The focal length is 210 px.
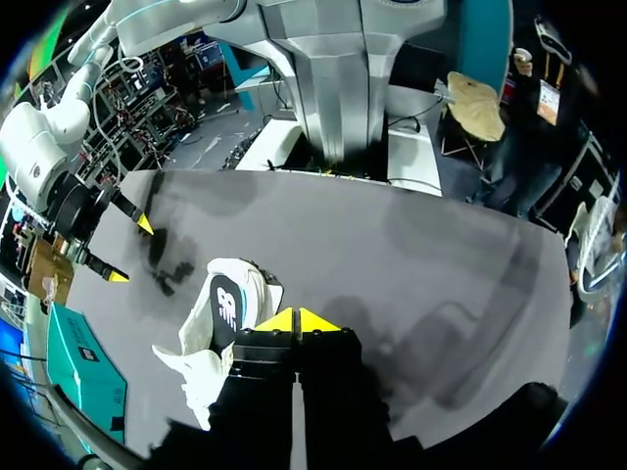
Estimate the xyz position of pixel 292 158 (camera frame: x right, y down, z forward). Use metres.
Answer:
(-0.057, -0.328, 0.854)

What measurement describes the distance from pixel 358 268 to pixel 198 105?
4005mm

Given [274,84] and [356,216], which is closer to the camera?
[356,216]

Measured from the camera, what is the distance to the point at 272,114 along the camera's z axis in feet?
3.338

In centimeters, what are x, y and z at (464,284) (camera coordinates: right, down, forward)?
(27.2, 8.6, 27.0)

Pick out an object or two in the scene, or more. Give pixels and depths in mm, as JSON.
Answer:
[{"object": "shoe", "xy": [220, 328], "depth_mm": 254}]

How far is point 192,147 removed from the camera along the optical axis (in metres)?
2.020

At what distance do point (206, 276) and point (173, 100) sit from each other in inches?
112.05

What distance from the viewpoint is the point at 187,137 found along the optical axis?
7.221 feet

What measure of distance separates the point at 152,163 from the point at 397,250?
8.983 ft

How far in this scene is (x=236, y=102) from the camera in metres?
2.467

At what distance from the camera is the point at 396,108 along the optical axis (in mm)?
805

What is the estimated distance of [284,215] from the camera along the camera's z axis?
39.7 centimetres

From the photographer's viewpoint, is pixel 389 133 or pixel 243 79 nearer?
pixel 389 133

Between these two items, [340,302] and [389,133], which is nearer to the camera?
[340,302]

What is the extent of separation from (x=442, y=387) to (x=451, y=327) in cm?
10.0

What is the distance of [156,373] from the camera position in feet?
0.862

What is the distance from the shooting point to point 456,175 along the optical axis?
127.9 centimetres
